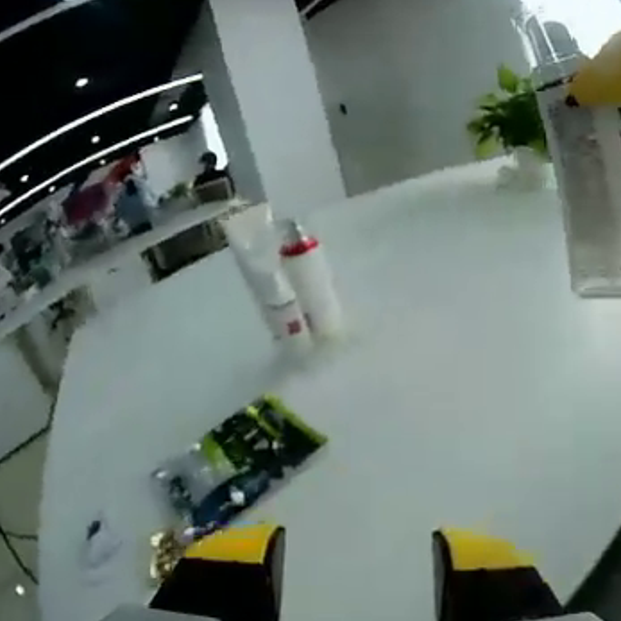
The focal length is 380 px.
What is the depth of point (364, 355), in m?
0.427
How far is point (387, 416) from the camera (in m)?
0.339
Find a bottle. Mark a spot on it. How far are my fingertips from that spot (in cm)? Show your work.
Where the fingertips would meet: pixel (354, 504), depth ≈ 12.4 cm
Bottle: pixel (301, 253), depth ≈ 40.5 cm
Forward = object depth - fingertip depth = 40.5 - 12.4 = 28.1 cm
Right of the fingertips ≈ -6.4 cm
Down from the fingertips ≈ -16.7 cm
Straight-line distance = √(forward² + right² + down²) = √(28.1² + (-6.4)² + (-16.7)²) = 33.3 cm
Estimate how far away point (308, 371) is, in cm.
42.5
